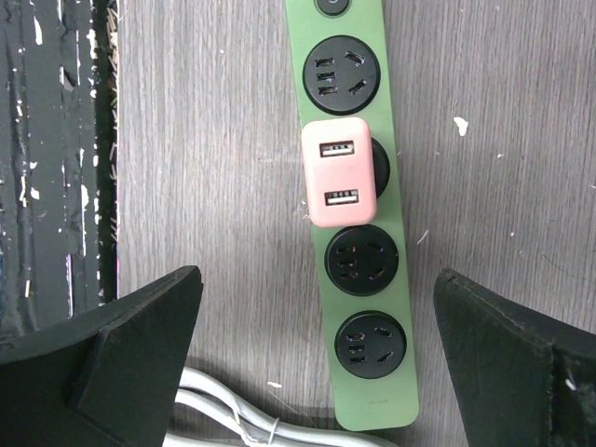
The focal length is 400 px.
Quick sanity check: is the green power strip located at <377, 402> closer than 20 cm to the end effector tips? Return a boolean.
True
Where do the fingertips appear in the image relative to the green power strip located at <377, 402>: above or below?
Above
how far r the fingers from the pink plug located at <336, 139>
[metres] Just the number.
0.051
